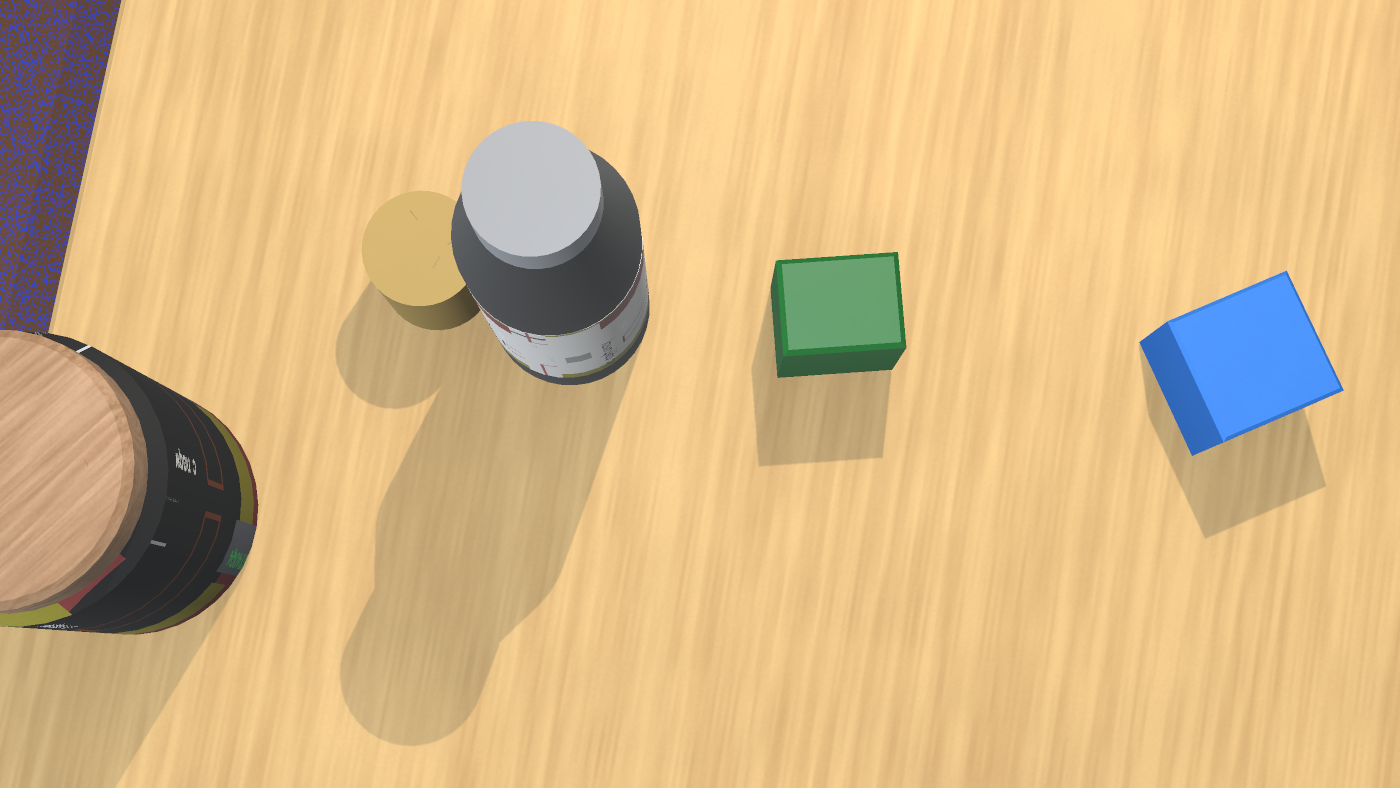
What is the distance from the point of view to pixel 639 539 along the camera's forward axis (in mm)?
550

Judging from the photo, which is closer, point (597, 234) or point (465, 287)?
point (597, 234)

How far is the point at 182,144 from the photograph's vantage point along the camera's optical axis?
565 millimetres

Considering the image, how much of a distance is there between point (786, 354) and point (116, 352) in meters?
0.193

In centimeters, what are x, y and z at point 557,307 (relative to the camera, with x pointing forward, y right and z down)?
(45.3, -3.3, -2.0)

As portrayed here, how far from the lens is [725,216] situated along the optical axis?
56.3 cm

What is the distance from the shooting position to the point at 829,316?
51.8 centimetres

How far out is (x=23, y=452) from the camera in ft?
1.417

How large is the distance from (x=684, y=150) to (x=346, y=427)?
0.125 metres

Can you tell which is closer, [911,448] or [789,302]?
[789,302]

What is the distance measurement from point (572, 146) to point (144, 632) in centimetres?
20.4

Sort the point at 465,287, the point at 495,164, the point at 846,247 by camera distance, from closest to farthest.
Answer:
the point at 495,164
the point at 465,287
the point at 846,247

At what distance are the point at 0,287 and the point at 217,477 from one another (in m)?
0.834

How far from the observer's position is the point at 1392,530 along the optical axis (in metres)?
0.551

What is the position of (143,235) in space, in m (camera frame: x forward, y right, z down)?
(0.562, -0.159, -0.045)

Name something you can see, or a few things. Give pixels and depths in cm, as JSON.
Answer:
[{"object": "block", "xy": [1240, 363], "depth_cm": 52.2}]

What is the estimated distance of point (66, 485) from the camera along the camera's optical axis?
431 millimetres

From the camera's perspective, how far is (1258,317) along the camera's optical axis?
523 millimetres
